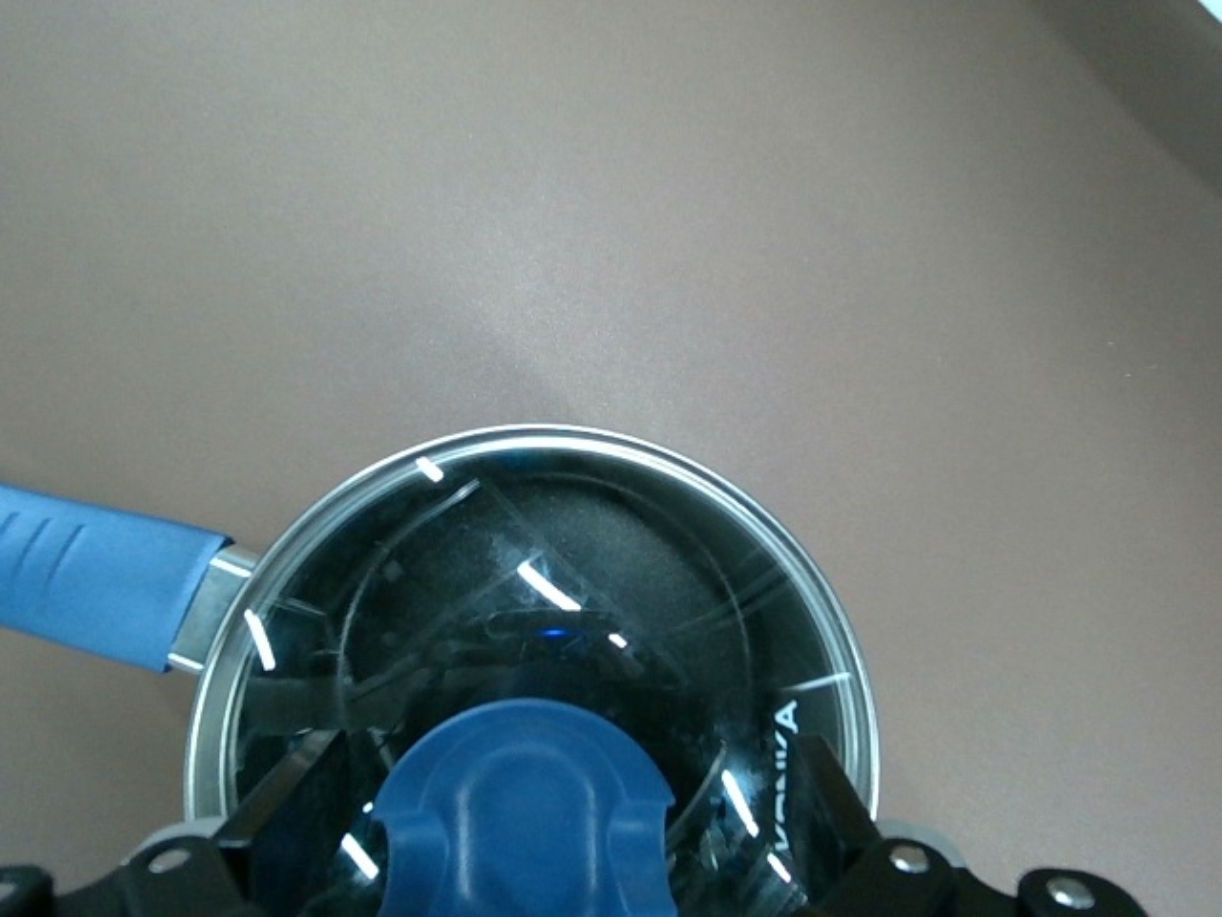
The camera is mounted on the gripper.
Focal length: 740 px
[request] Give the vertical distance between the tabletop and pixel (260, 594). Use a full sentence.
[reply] Pixel (260, 594) is 77 mm above the tabletop.
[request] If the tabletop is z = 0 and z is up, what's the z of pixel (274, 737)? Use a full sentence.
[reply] Relative to the tabletop, the height of pixel (274, 737) is 68 mm.
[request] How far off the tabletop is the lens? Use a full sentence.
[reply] The lens's height over the tabletop is 271 mm.
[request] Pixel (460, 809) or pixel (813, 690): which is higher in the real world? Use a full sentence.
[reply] Of pixel (460, 809) and pixel (813, 690), pixel (460, 809) is higher.
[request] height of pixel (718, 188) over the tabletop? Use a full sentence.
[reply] Relative to the tabletop, the height of pixel (718, 188) is 0 mm.
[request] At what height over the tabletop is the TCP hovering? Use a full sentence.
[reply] The fingertips are 104 mm off the tabletop.
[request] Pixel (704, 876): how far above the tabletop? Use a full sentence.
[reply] Pixel (704, 876) is 72 mm above the tabletop.
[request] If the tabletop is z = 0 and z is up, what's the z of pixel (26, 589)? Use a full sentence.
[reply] Relative to the tabletop, the height of pixel (26, 589) is 85 mm.
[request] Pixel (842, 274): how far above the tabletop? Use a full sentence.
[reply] Relative to the tabletop, the height of pixel (842, 274) is 0 mm.
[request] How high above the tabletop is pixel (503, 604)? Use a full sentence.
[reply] Relative to the tabletop, the height of pixel (503, 604) is 51 mm.
